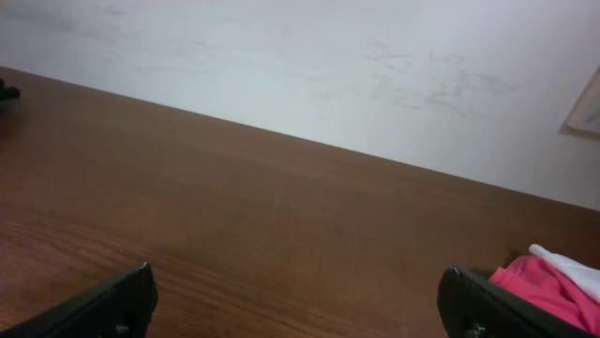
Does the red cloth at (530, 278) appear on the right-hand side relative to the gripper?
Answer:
yes
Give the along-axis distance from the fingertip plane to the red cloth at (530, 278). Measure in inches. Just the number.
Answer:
7.7
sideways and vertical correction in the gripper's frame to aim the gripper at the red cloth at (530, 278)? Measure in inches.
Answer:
right 10.6 and down 7.5
